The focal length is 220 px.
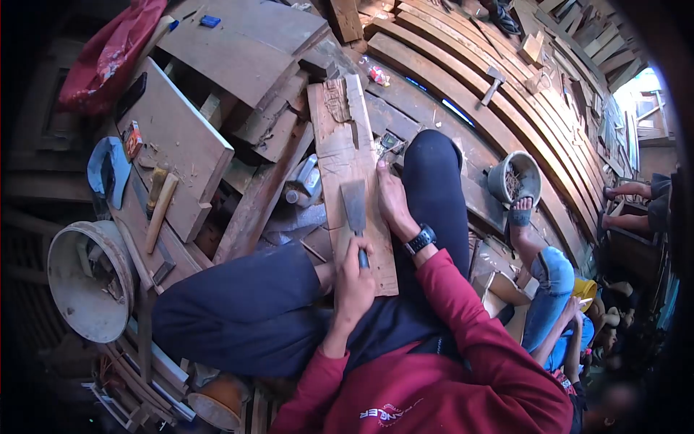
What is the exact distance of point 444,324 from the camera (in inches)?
15.32

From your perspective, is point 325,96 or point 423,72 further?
point 423,72

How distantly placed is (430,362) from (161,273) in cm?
60.1

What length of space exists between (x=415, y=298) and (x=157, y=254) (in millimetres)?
579

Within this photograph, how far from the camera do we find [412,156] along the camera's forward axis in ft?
1.394

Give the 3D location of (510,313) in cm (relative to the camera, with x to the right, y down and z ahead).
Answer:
(57.1, 31.4, 55.6)

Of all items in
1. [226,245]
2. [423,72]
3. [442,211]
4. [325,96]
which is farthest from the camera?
[423,72]

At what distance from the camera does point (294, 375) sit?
1.239 ft

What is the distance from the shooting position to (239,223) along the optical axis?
0.577 meters

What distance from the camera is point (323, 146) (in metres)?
0.433

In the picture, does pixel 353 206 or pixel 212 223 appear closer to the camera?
pixel 353 206

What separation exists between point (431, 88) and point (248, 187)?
95.5cm

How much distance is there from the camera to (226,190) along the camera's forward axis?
39.94 inches

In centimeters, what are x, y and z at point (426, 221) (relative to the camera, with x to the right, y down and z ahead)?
(15.3, -0.1, 39.7)

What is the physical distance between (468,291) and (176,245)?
23.00 inches

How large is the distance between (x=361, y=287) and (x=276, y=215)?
784 mm

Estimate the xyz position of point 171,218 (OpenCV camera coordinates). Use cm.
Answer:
(-35.7, -0.7, 36.0)

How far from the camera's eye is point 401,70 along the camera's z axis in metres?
0.876

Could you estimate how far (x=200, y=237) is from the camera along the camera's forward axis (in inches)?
40.41

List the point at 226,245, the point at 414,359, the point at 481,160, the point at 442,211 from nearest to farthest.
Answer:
1. the point at 414,359
2. the point at 442,211
3. the point at 226,245
4. the point at 481,160

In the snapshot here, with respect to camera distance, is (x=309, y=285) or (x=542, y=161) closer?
(x=309, y=285)

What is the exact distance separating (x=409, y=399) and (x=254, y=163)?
2.009 ft

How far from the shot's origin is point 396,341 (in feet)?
1.271
